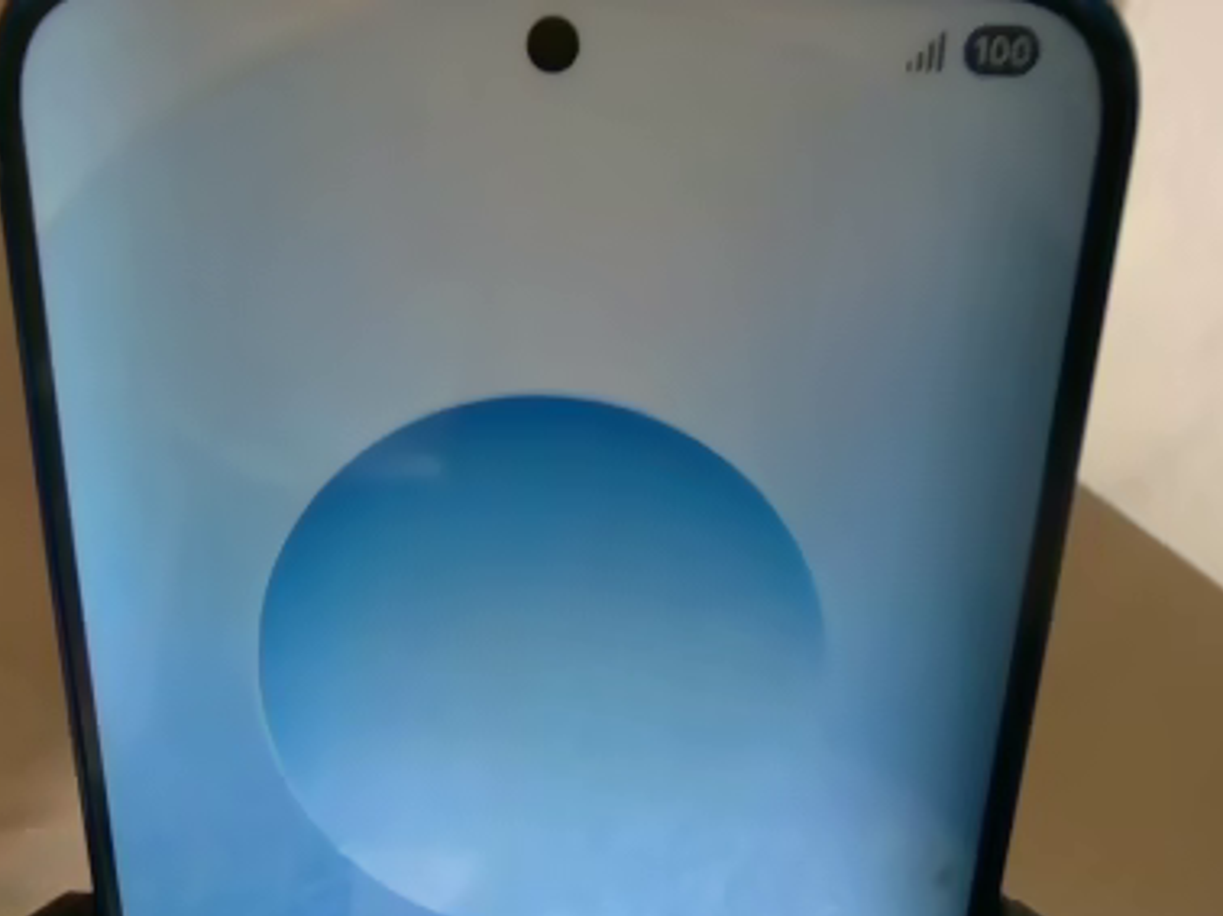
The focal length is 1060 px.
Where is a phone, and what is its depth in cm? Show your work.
Position in the image: (561, 309)
Edges: (53, 582), (1053, 582)
Apparent size = 1053 - 53 = 1000 px
True size ≈ 7.5 cm
Distance from the camera = focal length · true size / apparent size = 1060 · 7.5 / 1000 = 8.0 cm
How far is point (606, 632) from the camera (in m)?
0.080
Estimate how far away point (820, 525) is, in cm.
7.7
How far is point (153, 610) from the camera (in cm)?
8.0
